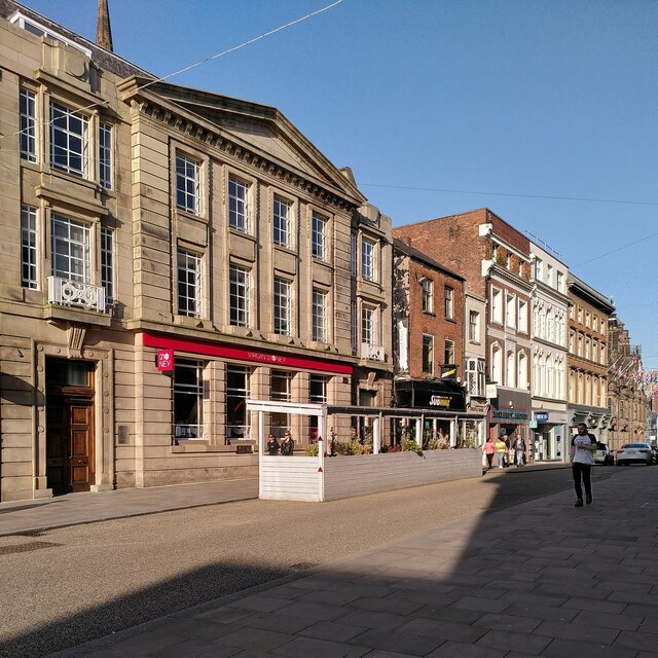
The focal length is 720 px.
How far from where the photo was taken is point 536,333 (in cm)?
5253

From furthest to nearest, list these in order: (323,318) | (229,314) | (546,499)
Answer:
1. (323,318)
2. (229,314)
3. (546,499)

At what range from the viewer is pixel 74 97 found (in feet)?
64.2

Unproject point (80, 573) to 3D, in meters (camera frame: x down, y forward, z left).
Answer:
(2.95, 8.76, 3.00)

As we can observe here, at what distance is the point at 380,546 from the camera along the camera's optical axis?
10.1m

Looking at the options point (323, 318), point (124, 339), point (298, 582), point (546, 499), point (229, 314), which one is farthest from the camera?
point (323, 318)

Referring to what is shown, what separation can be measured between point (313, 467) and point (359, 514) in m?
3.02

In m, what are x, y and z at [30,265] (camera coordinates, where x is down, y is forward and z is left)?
(-1.60, 18.39, 7.58)

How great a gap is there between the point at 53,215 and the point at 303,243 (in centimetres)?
1124

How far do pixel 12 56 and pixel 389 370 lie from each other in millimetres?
20289

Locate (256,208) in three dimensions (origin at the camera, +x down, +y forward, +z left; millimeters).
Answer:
(-4323, 25938, 2594)

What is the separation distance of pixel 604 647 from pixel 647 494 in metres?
14.1

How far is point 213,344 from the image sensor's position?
23266 millimetres

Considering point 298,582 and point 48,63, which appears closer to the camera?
point 298,582

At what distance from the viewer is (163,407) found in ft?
70.6

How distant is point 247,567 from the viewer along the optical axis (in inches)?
354

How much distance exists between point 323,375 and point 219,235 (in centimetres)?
765

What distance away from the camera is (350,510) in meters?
15.4

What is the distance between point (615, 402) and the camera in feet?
237

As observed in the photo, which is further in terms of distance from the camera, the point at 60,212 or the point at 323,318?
the point at 323,318

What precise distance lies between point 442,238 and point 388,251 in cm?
1345

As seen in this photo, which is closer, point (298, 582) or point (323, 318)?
point (298, 582)

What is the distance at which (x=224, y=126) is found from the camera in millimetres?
24984
